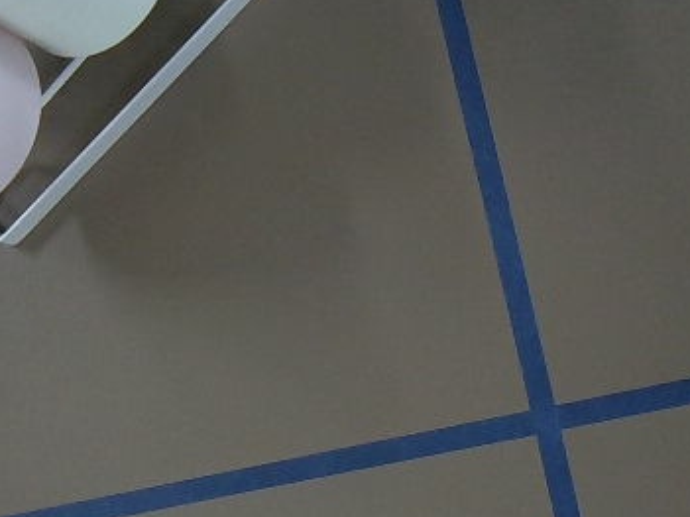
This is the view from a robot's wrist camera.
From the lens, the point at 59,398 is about 0.387 meters away.
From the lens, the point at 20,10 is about 0.283 meters away.
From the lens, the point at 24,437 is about 0.388 meters away.
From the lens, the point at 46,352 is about 0.390 meters away.
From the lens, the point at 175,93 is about 0.393 meters away.
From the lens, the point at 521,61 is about 0.375 meters away.
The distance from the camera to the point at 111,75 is 0.396 meters.
